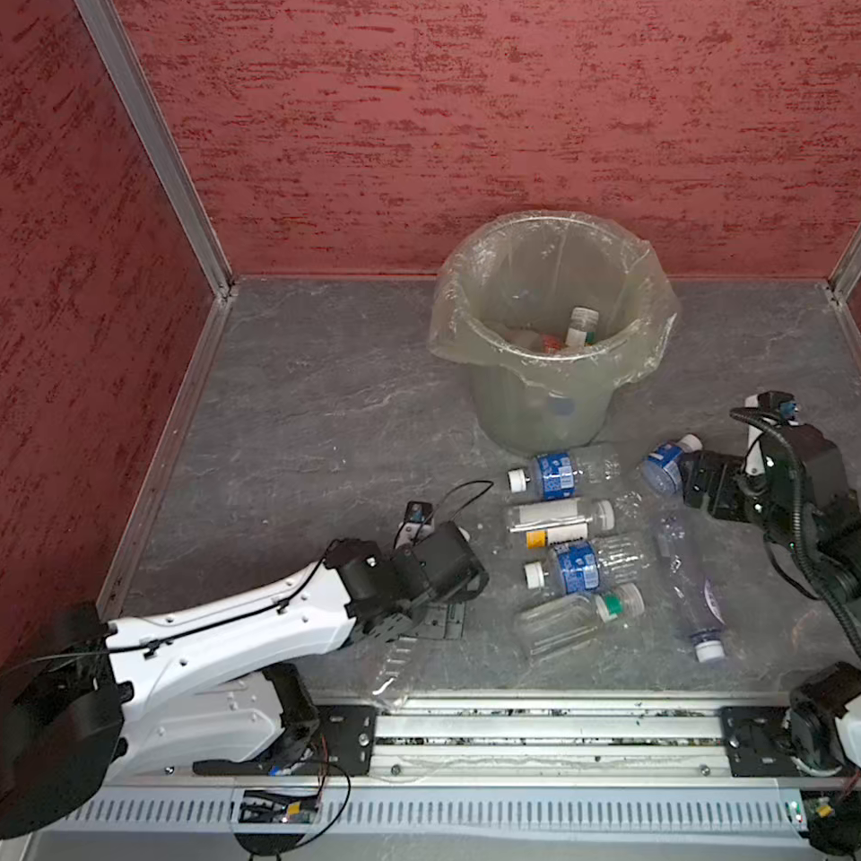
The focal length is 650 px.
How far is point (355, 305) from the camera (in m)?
1.212
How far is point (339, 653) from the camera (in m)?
0.826
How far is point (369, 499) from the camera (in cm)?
95.3
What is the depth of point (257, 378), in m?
1.098
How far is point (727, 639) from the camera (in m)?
0.835
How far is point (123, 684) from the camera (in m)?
0.431
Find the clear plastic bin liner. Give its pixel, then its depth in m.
(561, 305), 1.010 m
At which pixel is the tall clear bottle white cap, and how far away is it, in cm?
(697, 579), 88.5 cm
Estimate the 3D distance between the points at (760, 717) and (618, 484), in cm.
32.3
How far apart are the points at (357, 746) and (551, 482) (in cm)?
39.5
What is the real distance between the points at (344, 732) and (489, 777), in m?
0.175
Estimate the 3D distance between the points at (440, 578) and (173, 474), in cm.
57.8
